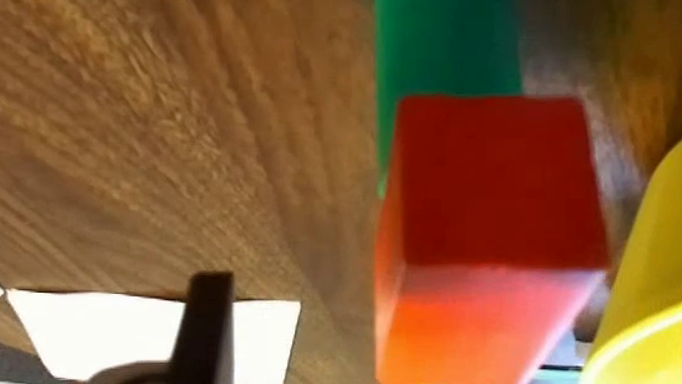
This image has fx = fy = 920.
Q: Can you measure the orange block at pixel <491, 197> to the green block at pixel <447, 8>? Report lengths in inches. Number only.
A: 1.9
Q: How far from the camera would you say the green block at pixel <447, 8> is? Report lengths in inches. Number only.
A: 6.9
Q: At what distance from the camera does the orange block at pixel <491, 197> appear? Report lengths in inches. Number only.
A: 5.7
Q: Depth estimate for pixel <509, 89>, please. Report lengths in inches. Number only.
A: 6.7
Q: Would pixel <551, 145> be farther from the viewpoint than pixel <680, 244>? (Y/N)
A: N
